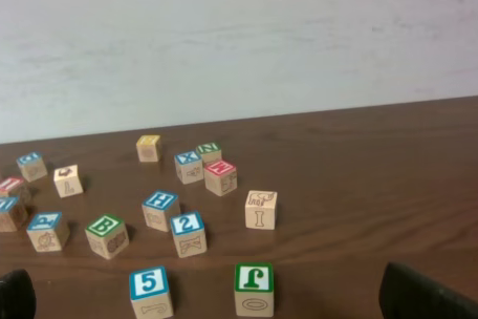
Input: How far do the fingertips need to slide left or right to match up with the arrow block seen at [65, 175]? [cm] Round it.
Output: For the arrow block seen at [65, 175]: 18 centimeters left.
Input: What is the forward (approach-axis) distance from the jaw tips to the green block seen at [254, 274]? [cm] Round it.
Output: Roughly 14 centimeters.
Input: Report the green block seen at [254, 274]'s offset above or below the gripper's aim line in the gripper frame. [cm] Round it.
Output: In gripper coordinates, the vertical correction needed to align with the green block seen at [254, 274] is 11 centimeters down.
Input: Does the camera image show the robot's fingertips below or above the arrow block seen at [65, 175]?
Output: The robot's fingertips appear below the arrow block seen at [65, 175] in the camera image.
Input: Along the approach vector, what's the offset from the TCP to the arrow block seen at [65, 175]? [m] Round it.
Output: 0.33 meters or so.
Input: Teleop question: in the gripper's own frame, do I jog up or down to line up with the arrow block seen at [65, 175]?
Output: For pointing at the arrow block seen at [65, 175], the required vertical shift in the gripper's own frame is down.
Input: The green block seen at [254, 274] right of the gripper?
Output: yes
